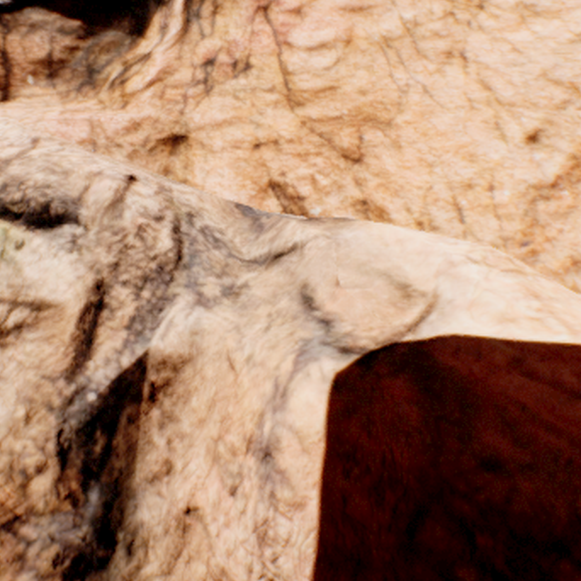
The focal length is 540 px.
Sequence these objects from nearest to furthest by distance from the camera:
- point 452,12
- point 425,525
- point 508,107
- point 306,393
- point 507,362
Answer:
point 425,525 → point 507,362 → point 306,393 → point 508,107 → point 452,12

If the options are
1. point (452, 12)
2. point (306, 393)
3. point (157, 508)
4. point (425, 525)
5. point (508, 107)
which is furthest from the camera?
point (452, 12)

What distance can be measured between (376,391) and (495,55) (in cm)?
1012

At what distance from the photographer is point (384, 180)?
9.26 meters

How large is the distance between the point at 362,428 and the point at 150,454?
5.36ft

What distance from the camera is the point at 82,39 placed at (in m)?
11.1

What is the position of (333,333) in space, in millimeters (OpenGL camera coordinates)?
(212, -204, -2926)

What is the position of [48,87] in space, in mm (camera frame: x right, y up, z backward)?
(-5034, 4225, -10411)

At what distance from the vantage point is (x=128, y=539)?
11.0ft

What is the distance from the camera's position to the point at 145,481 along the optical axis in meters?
3.36

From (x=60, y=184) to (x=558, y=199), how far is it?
7.74m

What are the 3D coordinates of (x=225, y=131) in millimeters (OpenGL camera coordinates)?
(-1188, 2875, -9369)

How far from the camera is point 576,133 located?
364 inches

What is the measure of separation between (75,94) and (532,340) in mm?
10826

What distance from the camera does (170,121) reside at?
9402mm

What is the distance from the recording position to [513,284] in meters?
2.90

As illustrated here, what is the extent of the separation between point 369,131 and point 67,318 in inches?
289

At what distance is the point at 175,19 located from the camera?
10929mm

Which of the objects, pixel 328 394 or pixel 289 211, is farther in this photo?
pixel 289 211

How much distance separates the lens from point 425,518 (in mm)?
2143

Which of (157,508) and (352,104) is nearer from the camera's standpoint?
(157,508)

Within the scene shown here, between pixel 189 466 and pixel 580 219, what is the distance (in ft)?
25.8
